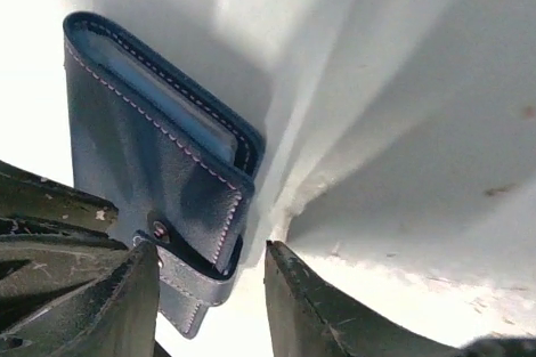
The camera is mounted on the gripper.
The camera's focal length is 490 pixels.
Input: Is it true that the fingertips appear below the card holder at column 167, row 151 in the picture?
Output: Yes.
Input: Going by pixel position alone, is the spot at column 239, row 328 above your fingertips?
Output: No.
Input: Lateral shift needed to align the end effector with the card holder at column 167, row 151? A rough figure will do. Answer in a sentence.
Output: The horizontal offset in the image from the tool tip to the card holder is 12 mm to the left.
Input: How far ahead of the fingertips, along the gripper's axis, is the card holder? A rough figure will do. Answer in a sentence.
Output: Along the gripper's pointing direction, the card holder lies ahead of the fingertips by 12 mm.
